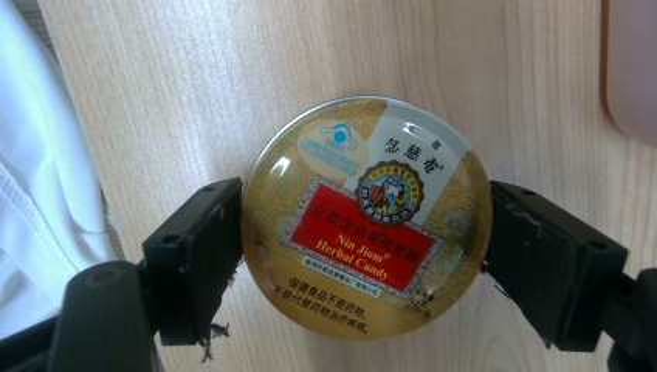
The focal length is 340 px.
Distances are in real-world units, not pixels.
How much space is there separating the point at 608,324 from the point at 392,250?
4.4 cm

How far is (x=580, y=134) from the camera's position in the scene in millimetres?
112

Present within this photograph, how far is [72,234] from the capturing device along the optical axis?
0.524ft

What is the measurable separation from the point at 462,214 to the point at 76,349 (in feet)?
0.260

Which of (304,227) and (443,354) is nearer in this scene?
(304,227)

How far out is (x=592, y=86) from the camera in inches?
4.29

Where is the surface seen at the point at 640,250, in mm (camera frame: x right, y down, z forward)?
(115, 24, 123)

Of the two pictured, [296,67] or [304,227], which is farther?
[296,67]

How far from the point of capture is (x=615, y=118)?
0.105 metres

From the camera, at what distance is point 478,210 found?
3.29 inches

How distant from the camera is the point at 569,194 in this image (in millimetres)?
117

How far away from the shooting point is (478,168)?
82 mm

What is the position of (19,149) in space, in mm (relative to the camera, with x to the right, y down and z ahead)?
(-144, -17, 156)

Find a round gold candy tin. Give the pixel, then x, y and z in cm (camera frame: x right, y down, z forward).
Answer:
(368, 217), at (1.0, 0.8, 8.3)

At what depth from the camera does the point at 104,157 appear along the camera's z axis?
0.363ft

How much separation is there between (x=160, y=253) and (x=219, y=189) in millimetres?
26

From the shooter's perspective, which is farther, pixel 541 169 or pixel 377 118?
pixel 541 169

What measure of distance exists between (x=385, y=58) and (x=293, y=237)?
6.3 cm
